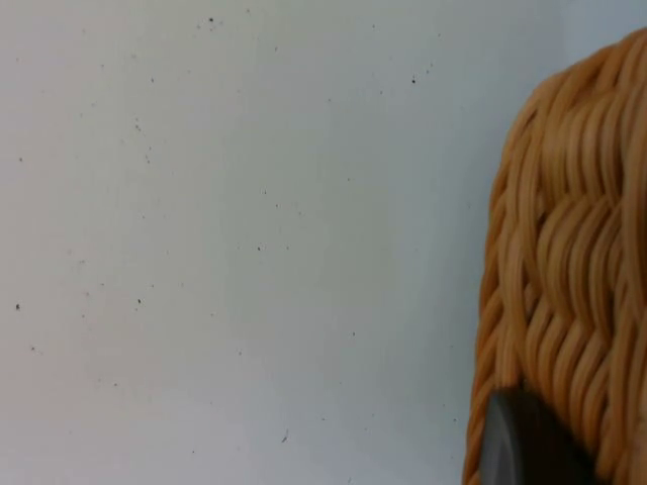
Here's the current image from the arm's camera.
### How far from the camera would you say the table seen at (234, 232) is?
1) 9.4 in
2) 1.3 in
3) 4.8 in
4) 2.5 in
1

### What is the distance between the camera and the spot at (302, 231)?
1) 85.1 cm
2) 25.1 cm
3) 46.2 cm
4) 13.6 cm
2

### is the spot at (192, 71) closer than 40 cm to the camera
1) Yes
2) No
1

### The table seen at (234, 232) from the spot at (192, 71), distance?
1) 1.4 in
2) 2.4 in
2

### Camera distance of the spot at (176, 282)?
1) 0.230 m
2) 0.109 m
1

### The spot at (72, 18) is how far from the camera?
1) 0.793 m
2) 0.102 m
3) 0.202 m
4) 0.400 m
3

